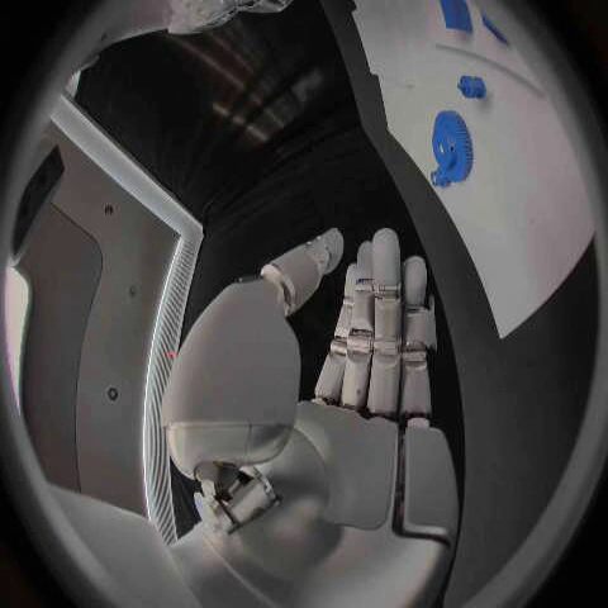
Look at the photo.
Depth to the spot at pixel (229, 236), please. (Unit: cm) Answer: Estimated at 126.1 cm.
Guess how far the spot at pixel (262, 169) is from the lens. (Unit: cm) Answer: 117.3 cm.
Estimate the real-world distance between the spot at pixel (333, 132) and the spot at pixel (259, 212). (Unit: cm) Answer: ~67.9 cm
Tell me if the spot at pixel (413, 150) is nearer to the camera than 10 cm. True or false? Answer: false
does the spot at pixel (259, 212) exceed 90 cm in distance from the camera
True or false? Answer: true
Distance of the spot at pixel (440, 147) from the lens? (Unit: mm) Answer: Roughly 113 mm.
